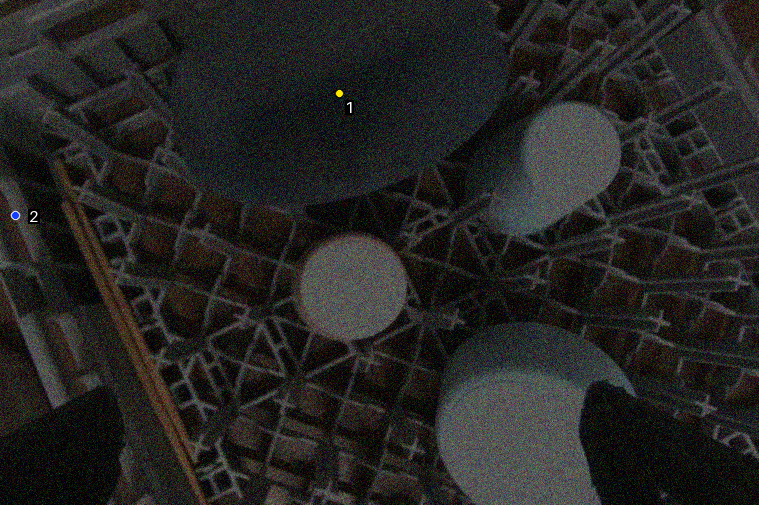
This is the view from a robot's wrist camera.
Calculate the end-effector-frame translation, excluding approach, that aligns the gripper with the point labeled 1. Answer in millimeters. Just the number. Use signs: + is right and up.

(-2, 51)

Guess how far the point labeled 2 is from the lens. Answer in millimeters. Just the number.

288

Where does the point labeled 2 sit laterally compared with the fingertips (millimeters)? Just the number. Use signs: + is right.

-205

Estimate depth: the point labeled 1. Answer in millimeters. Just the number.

211

